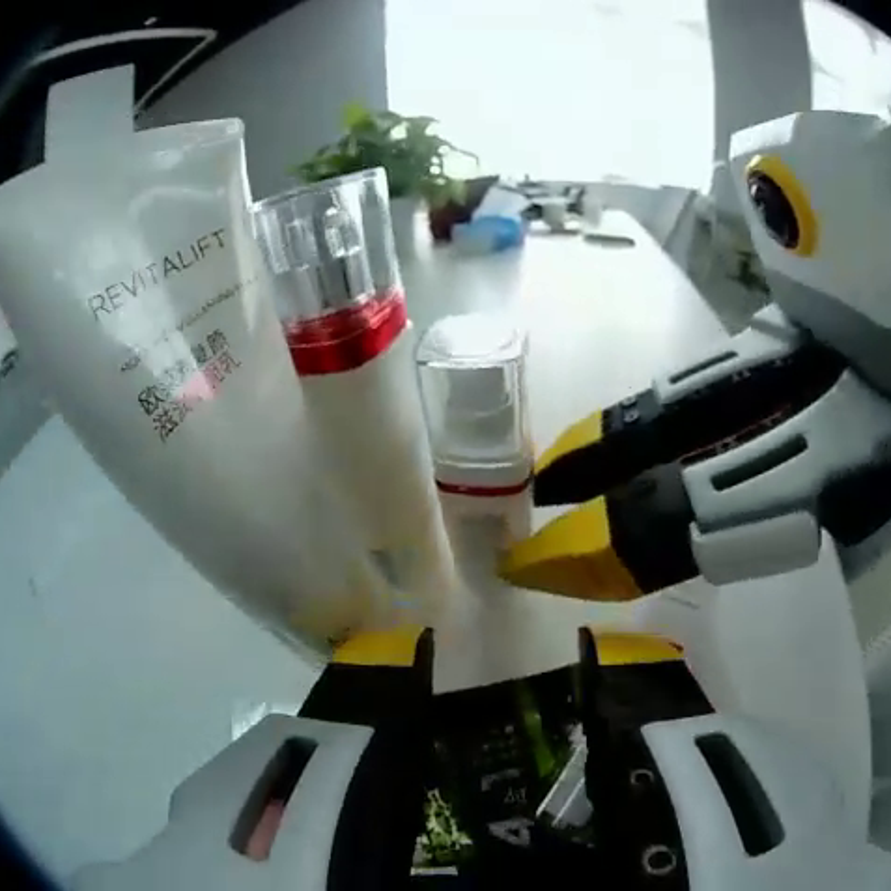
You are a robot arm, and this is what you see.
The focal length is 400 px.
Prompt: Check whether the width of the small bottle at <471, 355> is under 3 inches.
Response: yes

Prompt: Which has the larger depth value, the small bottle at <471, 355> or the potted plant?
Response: It would be the potted plant.

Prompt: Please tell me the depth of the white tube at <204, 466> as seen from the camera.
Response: I'd say 2.1 inches.

